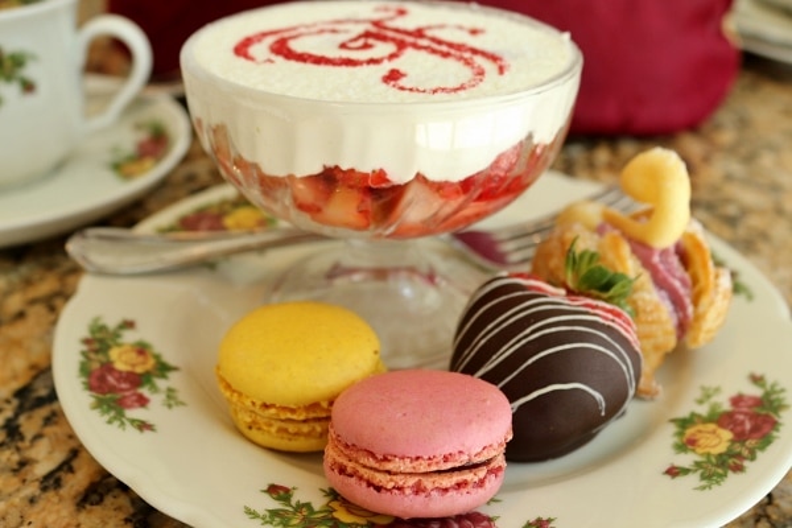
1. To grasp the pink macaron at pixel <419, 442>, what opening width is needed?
4.2 cm
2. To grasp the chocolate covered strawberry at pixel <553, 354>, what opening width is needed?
4.6 cm
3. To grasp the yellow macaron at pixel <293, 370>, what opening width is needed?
4.0 cm
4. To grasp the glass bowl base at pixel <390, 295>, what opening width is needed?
5.4 cm
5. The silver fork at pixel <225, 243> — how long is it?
17.2 cm
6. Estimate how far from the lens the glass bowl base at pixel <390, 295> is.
44.8 cm
